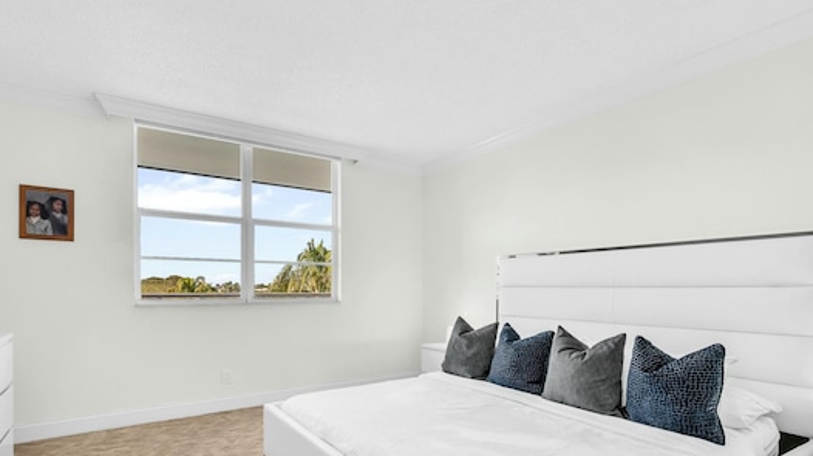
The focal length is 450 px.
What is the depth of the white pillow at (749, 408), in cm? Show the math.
Opposite edges: (723, 387), (781, 410)
Real size: about 30.5 cm
Size in the image = sqrt((781 - 723)^2 + (410 - 387)^2) = 62 px
Distance = focal length * real size / size in the image = 450 * 30.5 / 62 = 221.4 cm
